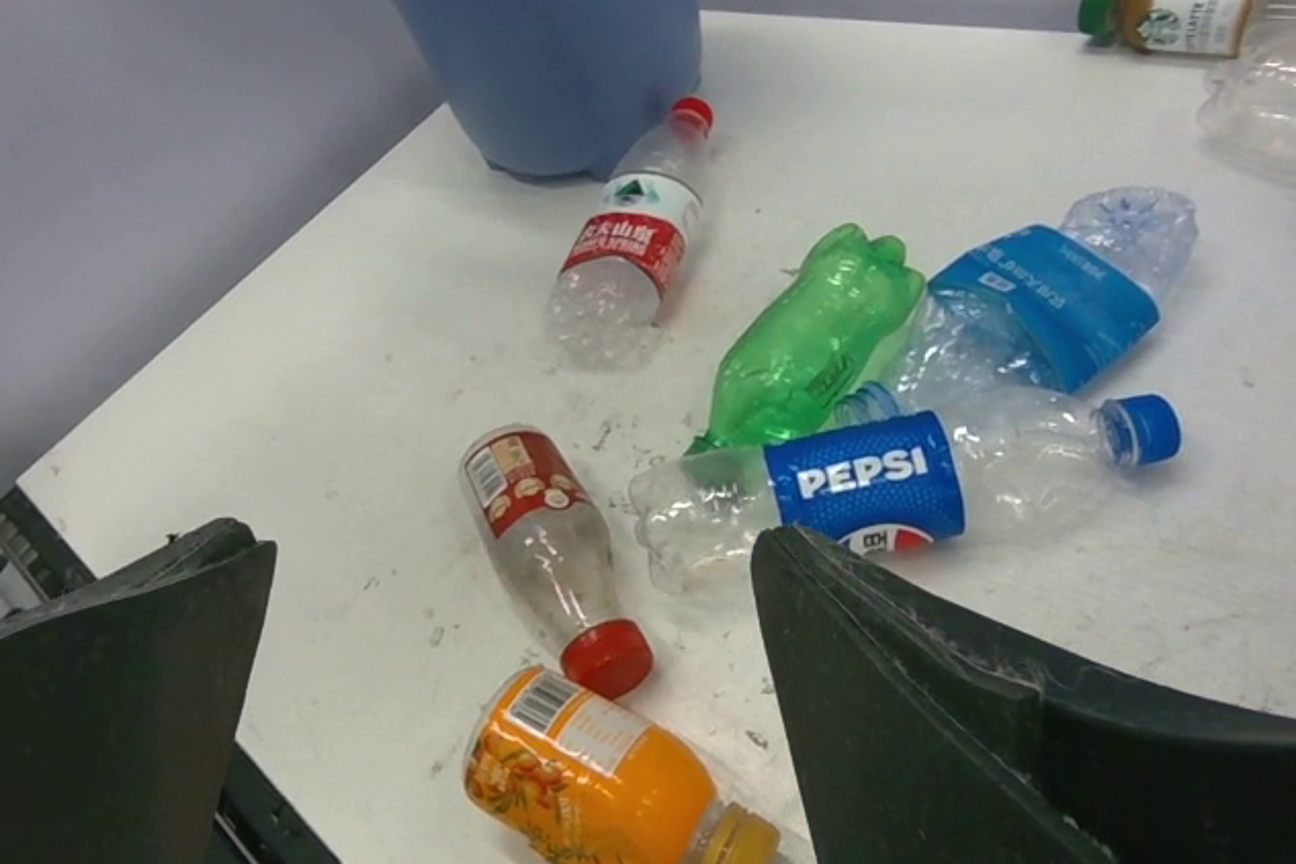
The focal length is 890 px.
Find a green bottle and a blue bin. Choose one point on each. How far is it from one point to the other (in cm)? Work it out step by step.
Green bottle: at (795, 363), depth ~ 44.2 cm
Blue bin: at (553, 21), depth ~ 58.7 cm
Gap across the image ~ 26.4 cm
Depth gap = 58.7 - 44.2 = 14.5 cm
Total distance = sqrt(gap across the image**2 + depth gap**2) = sqrt(26.4**2 + 14.5**2) = 30.1 cm
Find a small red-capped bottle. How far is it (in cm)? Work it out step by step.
Position in the image: (541, 523)
Opposite edges: (507, 584), (609, 540)
Size in pixels = sqrt((609 - 507)**2 + (584 - 540)**2) = 111 px
True size ~ 5.3 cm
Depth = focal length * true size / size in pixels = 890 * 5.3 / 111 = 42.5 cm
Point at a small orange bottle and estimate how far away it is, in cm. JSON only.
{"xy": [584, 776], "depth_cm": 33.0}
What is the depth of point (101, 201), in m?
0.719
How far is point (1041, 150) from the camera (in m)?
0.548
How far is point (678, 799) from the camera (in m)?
0.327
